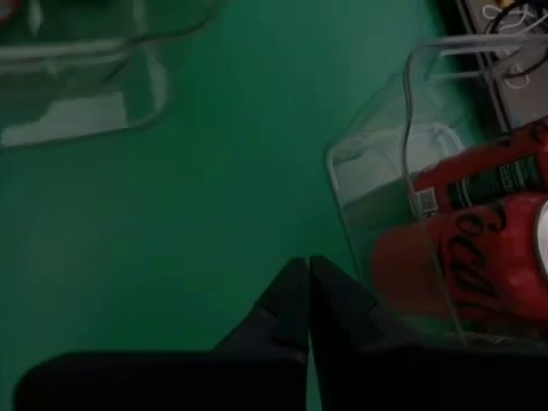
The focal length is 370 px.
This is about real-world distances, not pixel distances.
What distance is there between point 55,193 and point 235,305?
5.17 inches

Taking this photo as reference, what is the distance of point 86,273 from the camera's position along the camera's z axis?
0.706 feet

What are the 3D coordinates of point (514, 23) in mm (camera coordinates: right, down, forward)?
(260, -197, 411)

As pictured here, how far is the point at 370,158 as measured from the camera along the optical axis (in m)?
0.311

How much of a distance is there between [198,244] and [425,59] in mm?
285

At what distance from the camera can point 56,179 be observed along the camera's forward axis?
22.1 cm

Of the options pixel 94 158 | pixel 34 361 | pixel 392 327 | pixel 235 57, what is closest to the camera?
pixel 392 327

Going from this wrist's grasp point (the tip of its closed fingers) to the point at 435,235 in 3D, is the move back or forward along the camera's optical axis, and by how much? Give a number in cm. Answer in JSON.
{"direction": "forward", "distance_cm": 11.3}

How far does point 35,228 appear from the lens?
0.211 metres

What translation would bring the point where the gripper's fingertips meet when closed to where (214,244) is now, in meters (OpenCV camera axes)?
(-0.047, 0.007, 0.137)

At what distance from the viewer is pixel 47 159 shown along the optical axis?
22.2 cm

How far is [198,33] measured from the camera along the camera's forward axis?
281 millimetres

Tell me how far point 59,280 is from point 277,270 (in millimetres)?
136

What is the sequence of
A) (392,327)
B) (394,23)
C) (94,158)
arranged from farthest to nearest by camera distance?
(394,23) > (94,158) > (392,327)

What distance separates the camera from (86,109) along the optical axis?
23.8cm

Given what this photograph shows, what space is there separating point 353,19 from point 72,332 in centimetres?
33.5

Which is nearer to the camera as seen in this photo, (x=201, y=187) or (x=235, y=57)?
(x=201, y=187)

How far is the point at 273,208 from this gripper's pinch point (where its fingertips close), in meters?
0.161

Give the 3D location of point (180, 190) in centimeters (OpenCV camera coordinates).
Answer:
(-6.2, -1.0, 24.8)

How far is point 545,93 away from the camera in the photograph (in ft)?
1.276

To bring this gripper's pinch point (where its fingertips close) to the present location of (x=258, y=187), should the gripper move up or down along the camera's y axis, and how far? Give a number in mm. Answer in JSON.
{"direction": "up", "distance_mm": 32}

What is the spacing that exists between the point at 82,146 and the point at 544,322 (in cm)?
27.0

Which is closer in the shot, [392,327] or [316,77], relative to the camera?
[392,327]

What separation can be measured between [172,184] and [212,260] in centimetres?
5.7

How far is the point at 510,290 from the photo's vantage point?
0.591 ft

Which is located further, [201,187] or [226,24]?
[226,24]

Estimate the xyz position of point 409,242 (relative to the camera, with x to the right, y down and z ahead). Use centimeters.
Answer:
(8.7, 2.4, 24.3)
